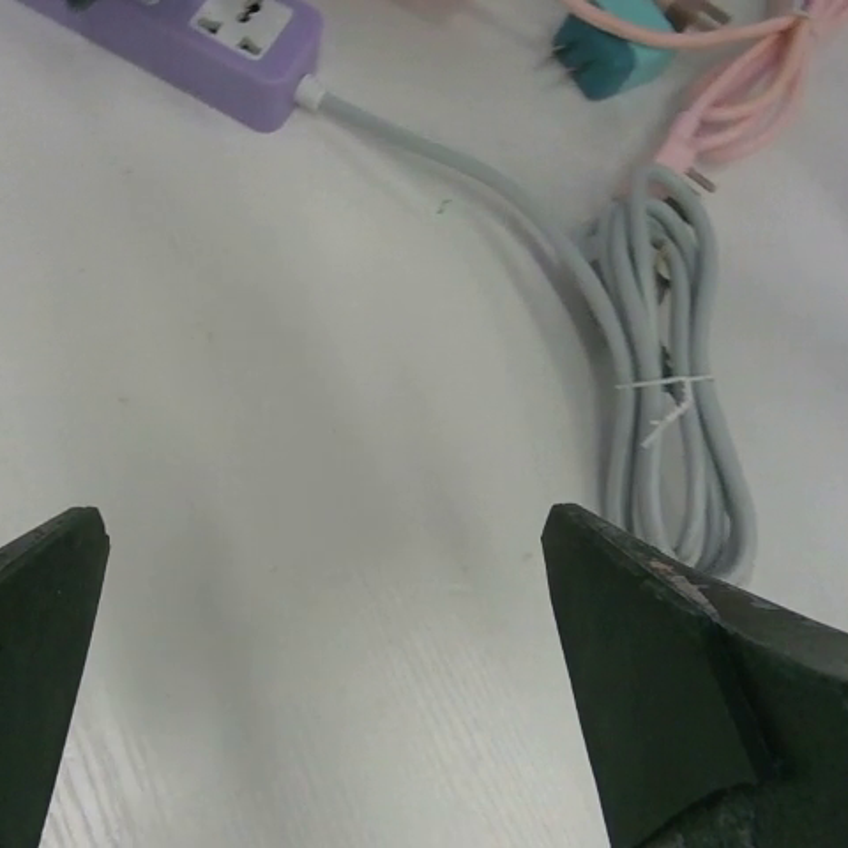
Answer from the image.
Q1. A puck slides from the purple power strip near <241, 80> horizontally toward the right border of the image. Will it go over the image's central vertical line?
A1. yes

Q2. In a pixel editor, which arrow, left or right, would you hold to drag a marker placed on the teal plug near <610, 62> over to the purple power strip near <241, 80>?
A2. left

